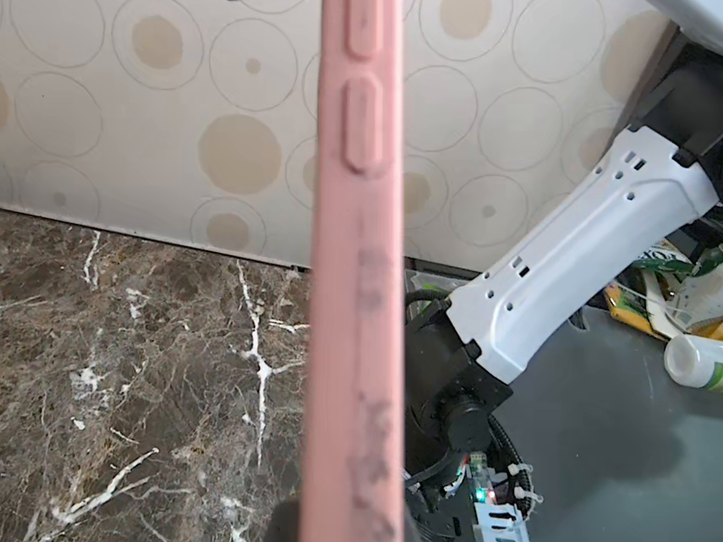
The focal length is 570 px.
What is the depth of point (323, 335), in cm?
6.3
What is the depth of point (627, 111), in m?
0.696
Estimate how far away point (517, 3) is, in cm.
63.8
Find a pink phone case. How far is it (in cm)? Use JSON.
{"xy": [353, 510], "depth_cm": 5.8}
